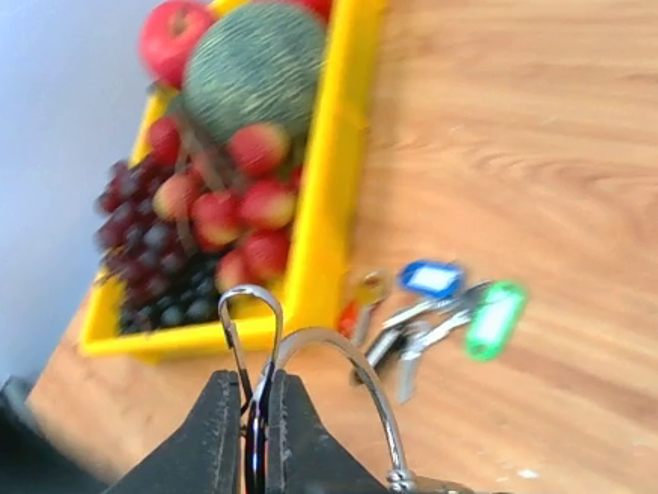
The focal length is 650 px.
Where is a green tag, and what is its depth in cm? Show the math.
Position in the image: (493, 324)
Opposite edges: (476, 358), (514, 281)
Apparent size = sqrt((514 - 476)**2 + (358 - 281)**2) = 86 px
Actual size ~ 5.0 cm
Depth = focal length * actual size / apparent size = 650 * 5.0 / 86 = 37.8 cm
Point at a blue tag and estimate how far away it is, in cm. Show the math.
Position in the image: (431, 279)
Opposite edges: (399, 279), (463, 279)
Apparent size = 463 - 399 = 64 px
Actual size ~ 4.2 cm
Depth = focal length * actual size / apparent size = 650 * 4.2 / 64 = 42.7 cm
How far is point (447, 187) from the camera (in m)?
0.43
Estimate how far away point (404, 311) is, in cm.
41.5
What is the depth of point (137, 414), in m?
0.57
